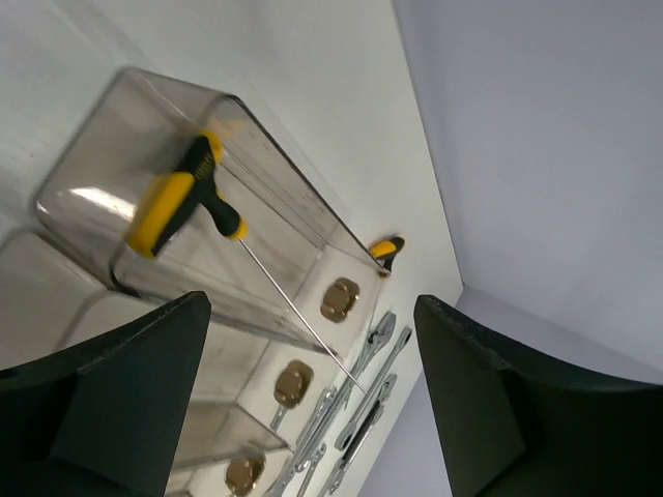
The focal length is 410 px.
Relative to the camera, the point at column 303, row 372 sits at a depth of 12.9 in.
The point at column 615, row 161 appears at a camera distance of 14.0 in.
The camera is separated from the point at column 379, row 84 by 12.7 in.
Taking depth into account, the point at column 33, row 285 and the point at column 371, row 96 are 10.2 in apart.
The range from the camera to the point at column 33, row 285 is 6.6 in.
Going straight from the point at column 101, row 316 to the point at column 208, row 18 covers 6.0 in.
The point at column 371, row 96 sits 12.6 in from the camera.
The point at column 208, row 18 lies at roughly 7.2 in from the camera.
